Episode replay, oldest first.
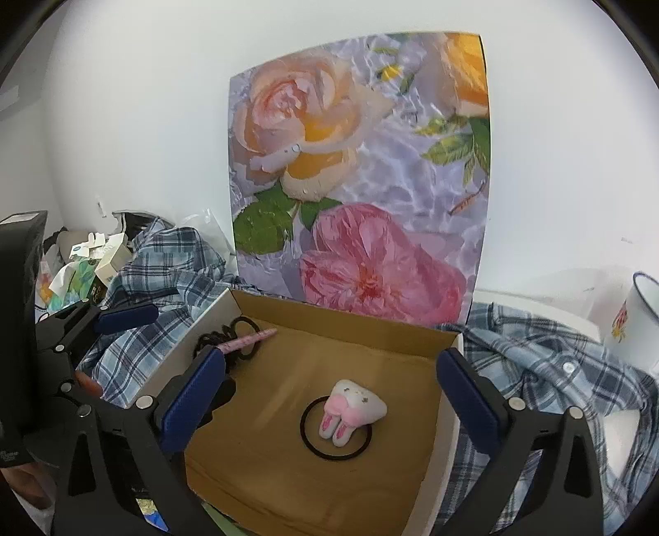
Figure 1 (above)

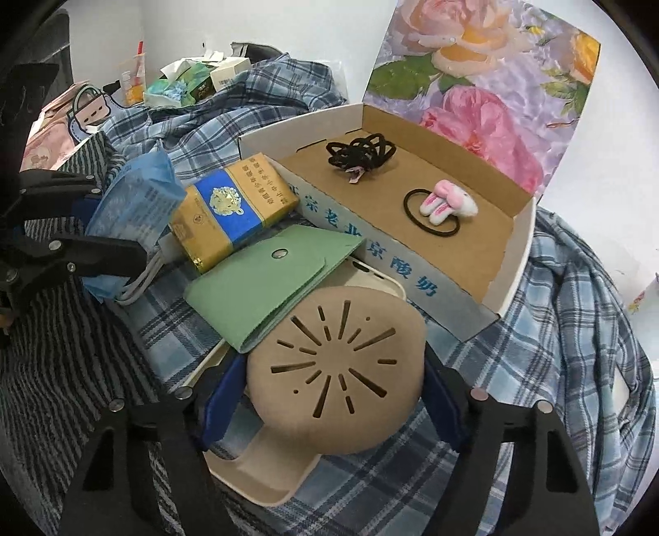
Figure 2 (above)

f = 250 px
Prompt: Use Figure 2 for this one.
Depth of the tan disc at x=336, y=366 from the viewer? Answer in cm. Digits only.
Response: 9

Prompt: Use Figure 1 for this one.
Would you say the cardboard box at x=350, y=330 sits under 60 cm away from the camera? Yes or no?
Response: Yes.

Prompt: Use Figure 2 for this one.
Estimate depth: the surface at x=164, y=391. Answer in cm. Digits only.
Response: 10

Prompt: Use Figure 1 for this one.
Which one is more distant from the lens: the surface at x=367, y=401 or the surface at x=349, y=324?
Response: surface at x=349, y=324

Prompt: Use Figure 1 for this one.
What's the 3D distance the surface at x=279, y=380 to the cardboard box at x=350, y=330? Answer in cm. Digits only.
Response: 8

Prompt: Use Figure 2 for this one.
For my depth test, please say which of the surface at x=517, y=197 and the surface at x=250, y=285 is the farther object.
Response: surface at x=517, y=197

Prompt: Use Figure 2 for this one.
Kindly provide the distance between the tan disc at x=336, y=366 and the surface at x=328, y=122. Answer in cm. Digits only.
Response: 26

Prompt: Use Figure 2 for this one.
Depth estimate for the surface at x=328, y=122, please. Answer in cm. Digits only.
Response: 25

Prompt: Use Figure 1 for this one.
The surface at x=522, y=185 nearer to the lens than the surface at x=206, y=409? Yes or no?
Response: No.

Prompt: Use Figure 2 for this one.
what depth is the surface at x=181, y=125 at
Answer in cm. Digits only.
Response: 27

